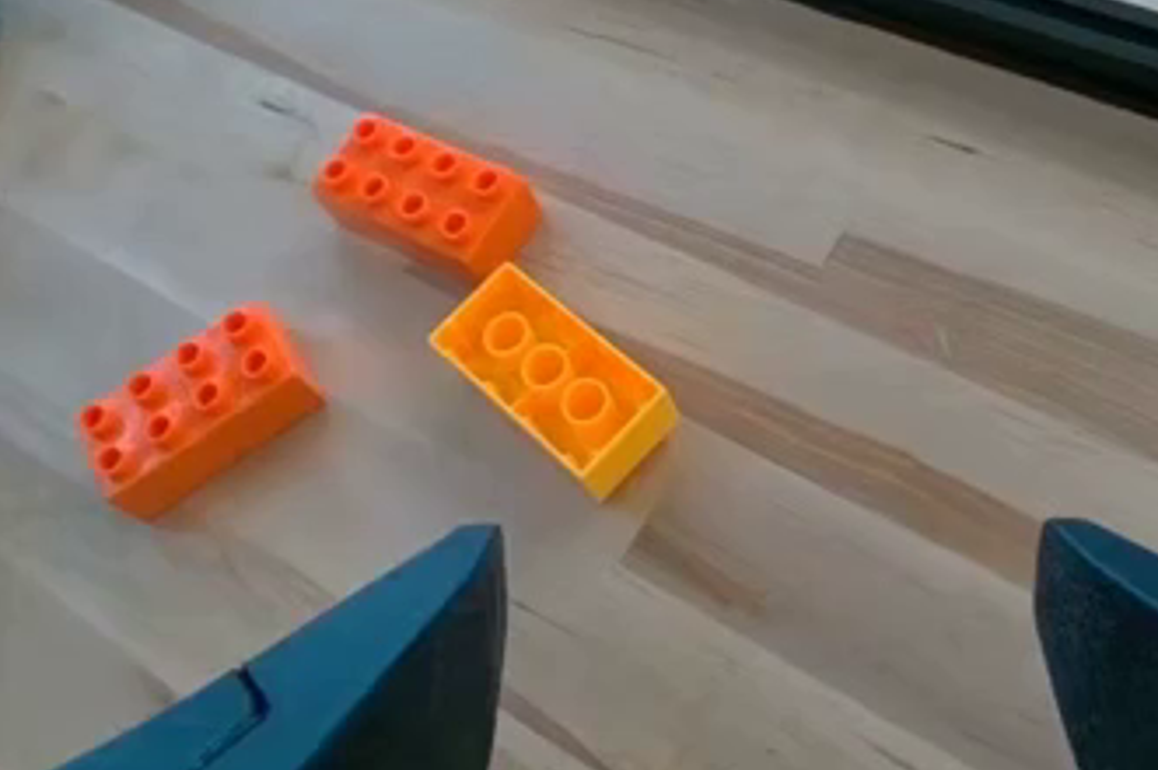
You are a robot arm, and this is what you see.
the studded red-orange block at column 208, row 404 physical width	3.5 cm
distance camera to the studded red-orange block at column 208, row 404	32.3 cm
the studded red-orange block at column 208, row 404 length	6.5 cm
